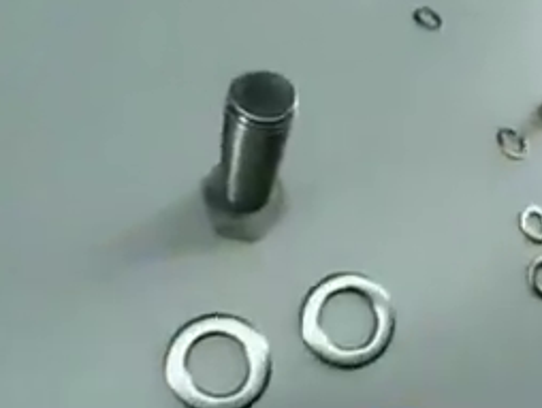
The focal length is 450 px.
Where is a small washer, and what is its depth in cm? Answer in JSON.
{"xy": [333, 355], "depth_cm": 15.8}
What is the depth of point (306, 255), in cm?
17.2
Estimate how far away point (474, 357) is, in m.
0.16
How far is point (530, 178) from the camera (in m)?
0.20
